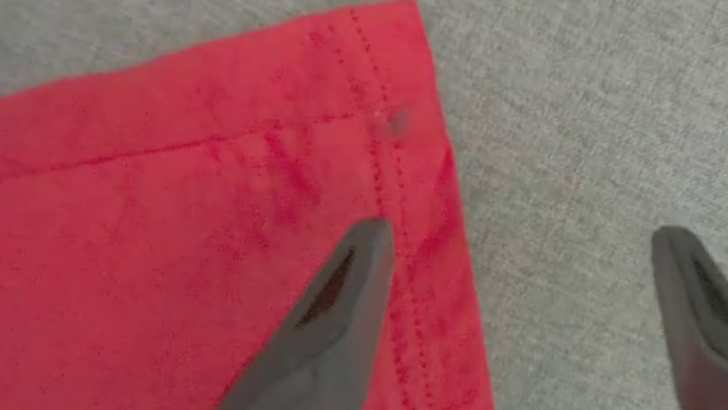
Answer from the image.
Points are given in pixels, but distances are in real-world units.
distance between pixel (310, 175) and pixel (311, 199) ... 0.5 cm
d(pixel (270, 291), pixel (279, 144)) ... 2.8 cm
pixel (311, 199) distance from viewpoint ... 13.1 cm
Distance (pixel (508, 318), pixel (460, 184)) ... 3.0 cm
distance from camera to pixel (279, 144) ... 13.1 cm
